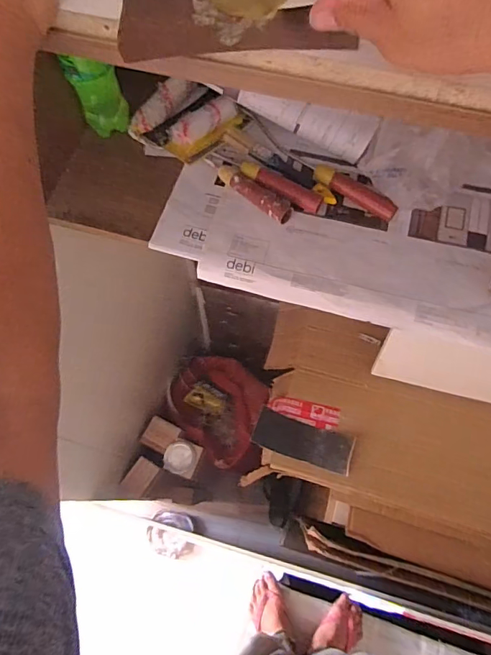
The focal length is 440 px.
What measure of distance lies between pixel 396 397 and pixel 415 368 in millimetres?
89

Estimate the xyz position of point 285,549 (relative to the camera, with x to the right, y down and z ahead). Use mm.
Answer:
(165, 912, 1799)

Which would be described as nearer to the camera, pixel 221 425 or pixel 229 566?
pixel 221 425

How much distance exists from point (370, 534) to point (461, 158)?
87.1 centimetres

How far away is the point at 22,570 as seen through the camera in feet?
0.59

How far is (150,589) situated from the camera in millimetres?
1774

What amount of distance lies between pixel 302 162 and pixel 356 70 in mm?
334

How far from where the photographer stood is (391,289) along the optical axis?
1.813 ft

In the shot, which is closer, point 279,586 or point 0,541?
point 0,541

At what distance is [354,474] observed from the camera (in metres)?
1.09

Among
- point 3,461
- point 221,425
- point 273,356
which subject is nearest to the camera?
point 3,461

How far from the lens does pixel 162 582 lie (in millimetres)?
1793

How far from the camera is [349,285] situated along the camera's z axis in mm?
555

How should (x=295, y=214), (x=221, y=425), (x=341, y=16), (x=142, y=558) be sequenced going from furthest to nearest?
1. (x=142, y=558)
2. (x=221, y=425)
3. (x=295, y=214)
4. (x=341, y=16)

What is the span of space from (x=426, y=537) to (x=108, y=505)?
123.8cm

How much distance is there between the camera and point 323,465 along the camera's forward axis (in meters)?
1.03

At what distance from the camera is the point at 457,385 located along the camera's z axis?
109.9cm

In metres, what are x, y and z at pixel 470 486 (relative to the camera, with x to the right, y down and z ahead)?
(0.549, 0.388, 1.072)

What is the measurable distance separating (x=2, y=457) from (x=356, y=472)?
1.01m

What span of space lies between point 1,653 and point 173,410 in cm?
147.7

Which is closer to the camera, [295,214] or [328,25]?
[328,25]

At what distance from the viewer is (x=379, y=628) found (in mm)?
1302

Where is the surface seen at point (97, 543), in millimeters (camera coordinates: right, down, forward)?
(-590, 863, 1742)
